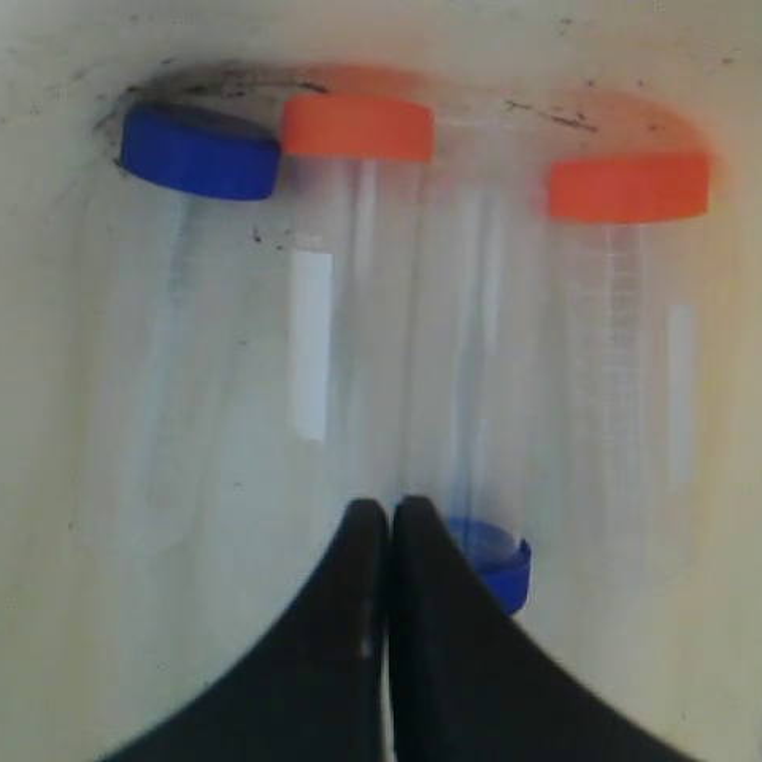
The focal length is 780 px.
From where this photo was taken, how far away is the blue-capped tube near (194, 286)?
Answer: Around 19.9 centimetres.
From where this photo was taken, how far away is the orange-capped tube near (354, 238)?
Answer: Around 19.6 centimetres.
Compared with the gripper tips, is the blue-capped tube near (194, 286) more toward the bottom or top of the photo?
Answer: The blue-capped tube near (194, 286) is closer to the top edge than the gripper tips.
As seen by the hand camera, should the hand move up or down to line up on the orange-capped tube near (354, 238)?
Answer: Up in the wrist-cam view.
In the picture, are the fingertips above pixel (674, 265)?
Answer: No.
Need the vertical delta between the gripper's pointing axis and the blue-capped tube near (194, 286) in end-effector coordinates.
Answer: You need 1.7 centimetres up.
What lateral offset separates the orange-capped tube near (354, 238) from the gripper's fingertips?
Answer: 0.9 centimetres to the left, roughly.
